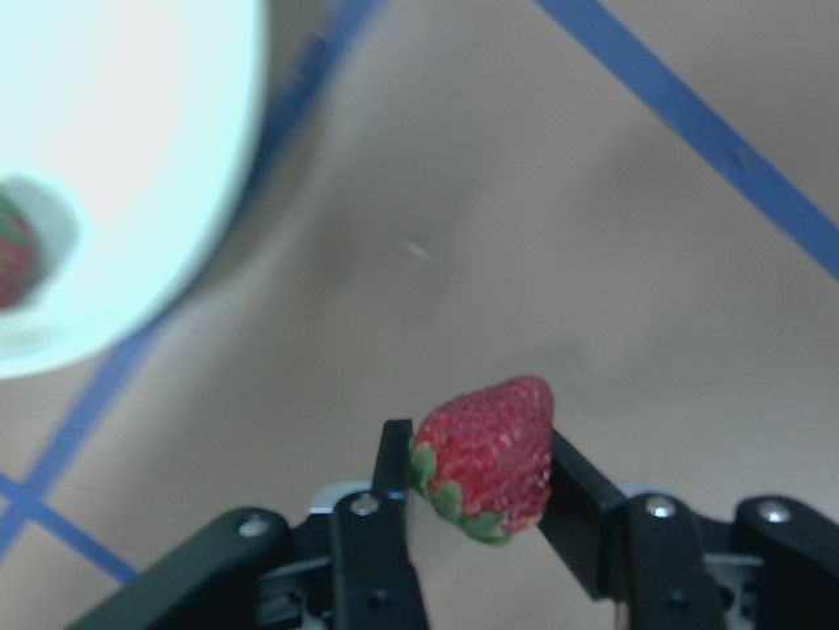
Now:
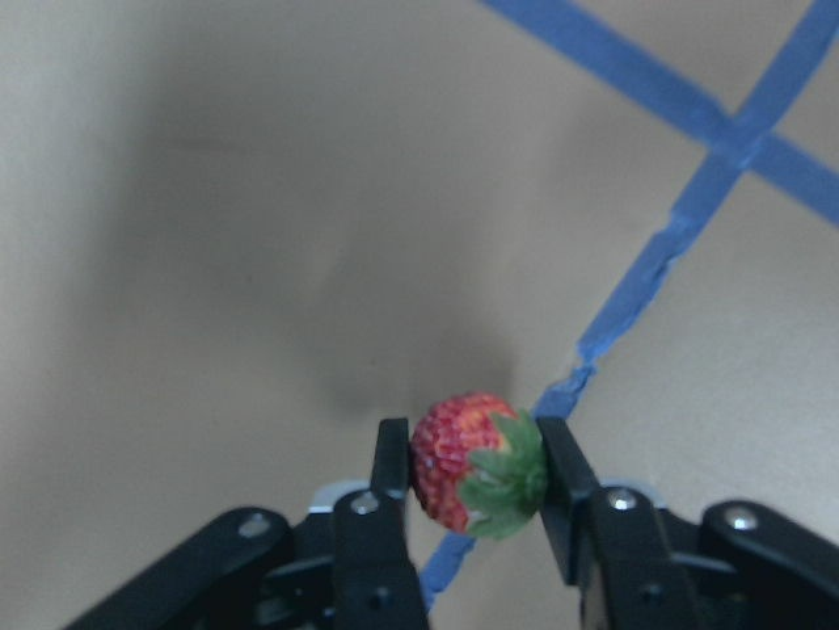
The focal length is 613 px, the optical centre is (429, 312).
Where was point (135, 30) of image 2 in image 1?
[641, 311]
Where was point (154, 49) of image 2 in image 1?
[650, 326]
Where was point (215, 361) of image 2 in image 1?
hidden
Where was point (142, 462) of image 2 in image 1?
[504, 602]
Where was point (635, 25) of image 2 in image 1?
out of view
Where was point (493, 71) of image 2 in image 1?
out of view
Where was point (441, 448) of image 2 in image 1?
moved
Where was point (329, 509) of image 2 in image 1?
on the gripper
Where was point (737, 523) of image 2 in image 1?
on the gripper
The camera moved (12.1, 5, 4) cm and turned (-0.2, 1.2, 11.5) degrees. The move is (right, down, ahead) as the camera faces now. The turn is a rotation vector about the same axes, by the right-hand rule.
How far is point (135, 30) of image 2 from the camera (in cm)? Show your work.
Match in image 1: (641, 311)
Lens distortion: small
With the camera's turn undone = (641, 311) rotated by (0.2, -1.2, -11.5) degrees = (622, 268)
Parallax in x = 622 − 135 = 487 px
Pixels from centre = 622 − 429 = 193 px
Depth = (focal length × move right − pixels from centre × move ahead) / parallax = (613 × 12.1 − 193 × 4) / 487 = (7417.3 − 772) / 487 = 6645.3 / 487 = 13.6 cm
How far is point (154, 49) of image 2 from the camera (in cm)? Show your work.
Match in image 1: (650, 326)
Lens distortion: small
With the camera's turn undone = (650, 326) rotated by (0.2, -1.2, -11.5) degrees = (634, 281)
Parallax in x = 634 − 154 = 480 px
Pixels from centre = 634 − 429 = 205 px
Depth = (focal length × move right − pixels from centre × move ahead) / parallax = (613 × 12.1 − 205 × 4) / 480 = (7417.3 − 820) / 480 = 6597.3 / 480 = 13.7 cm
